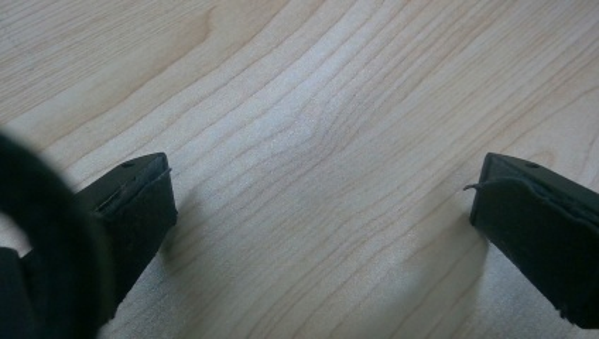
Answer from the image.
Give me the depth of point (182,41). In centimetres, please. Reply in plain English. The distance between the lens and point (182,41) is 12 cm.
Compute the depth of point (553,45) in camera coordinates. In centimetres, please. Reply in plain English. From the viewpoint of this photo, point (553,45) is 13 cm away.
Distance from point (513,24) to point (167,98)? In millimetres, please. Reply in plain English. The direct distance between point (167,98) and point (513,24) works out to 147 mm.
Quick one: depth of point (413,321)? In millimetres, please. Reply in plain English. Point (413,321) sits 86 mm from the camera.
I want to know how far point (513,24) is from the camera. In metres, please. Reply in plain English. The range from the camera to point (513,24) is 0.13 m.
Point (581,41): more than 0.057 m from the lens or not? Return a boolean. true
